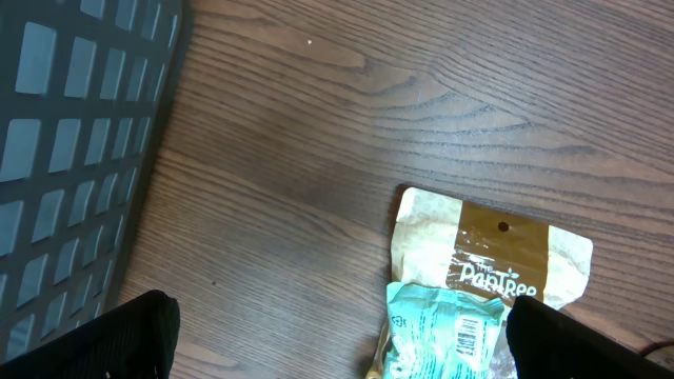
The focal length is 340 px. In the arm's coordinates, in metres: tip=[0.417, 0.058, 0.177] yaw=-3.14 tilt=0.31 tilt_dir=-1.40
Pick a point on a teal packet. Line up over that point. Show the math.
Teal packet: pixel (445, 325)
Going straight down, the gripper lands at: (349, 197)
Error right in the picture ≈ 0.070 m
Error up in the picture ≈ -0.080 m
Picture right, in the arm's axes = (cos(yaw), sin(yaw)) = (cos(-3.14), sin(-3.14)) = (-1.000, -0.002)
Picture up, in the arm's axes = (-sin(yaw), cos(yaw)) = (0.002, -1.000)
Move = error right · picture right + error up · picture up = 0.070 · (-1.000, -0.002) + (-0.080) · (0.002, -1.000) = (-0.070, 0.080) m
New position = tip + move = (0.417, 0.058) + (-0.070, 0.080) = (0.347, 0.138) m
Distance to move = √((-0.070)² + 0.080²) = 0.106 m
Lined up already (within 0.02 m)? 0.106 ≥ 0.02, so no
